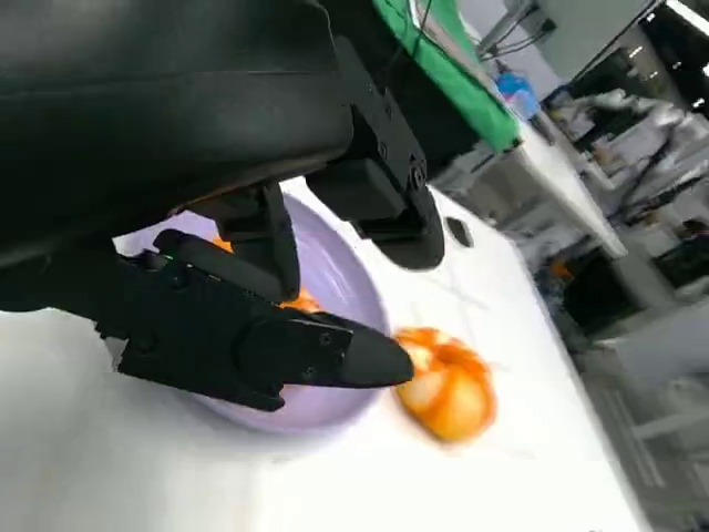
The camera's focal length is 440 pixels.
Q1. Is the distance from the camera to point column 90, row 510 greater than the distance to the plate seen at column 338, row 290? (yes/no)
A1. no

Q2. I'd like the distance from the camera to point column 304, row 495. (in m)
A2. 0.254 metres

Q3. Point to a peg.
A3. I can't spot any peg.

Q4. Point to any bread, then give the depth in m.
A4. column 450, row 386, 0.341 metres

